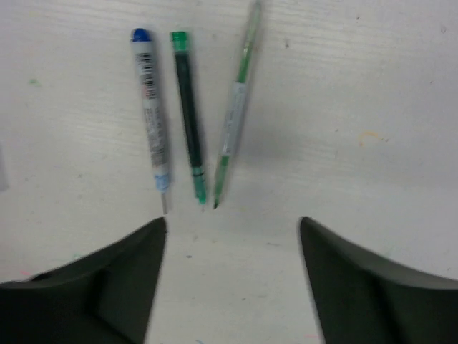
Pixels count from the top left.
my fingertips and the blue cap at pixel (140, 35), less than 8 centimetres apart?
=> no
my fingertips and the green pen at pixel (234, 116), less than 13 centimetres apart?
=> yes
